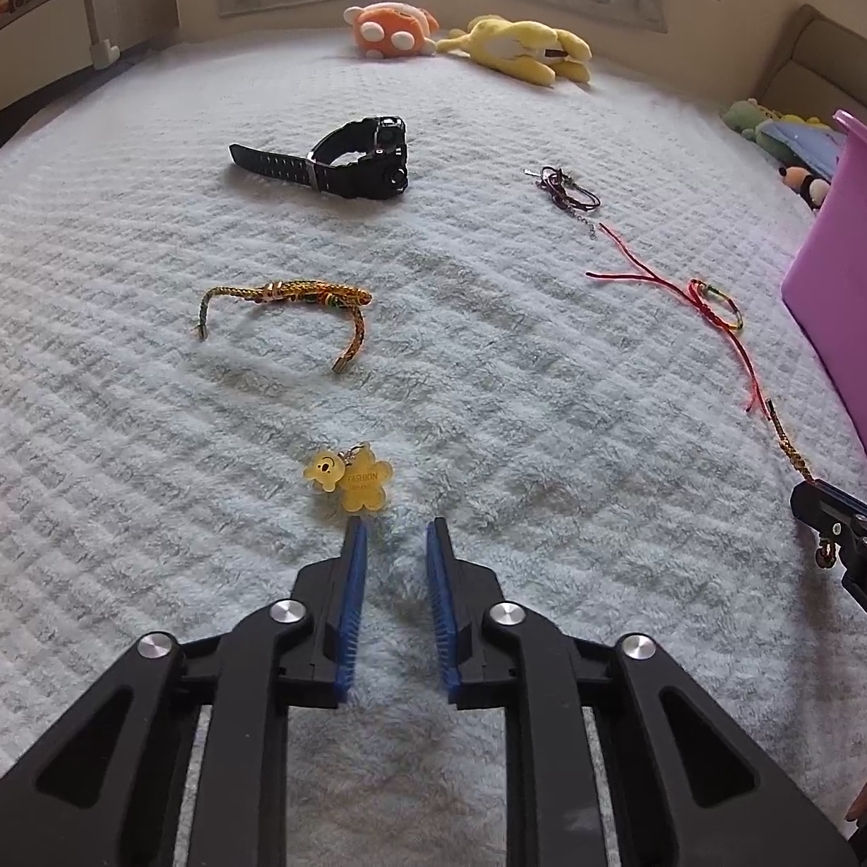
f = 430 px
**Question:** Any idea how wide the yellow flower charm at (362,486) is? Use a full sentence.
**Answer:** The yellow flower charm at (362,486) has a width of 16 millimeters.

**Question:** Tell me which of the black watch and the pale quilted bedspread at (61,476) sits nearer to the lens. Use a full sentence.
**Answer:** In the comparison between the black watch and the pale quilted bedspread, the closer to the camera is the pale quilted bedspread.

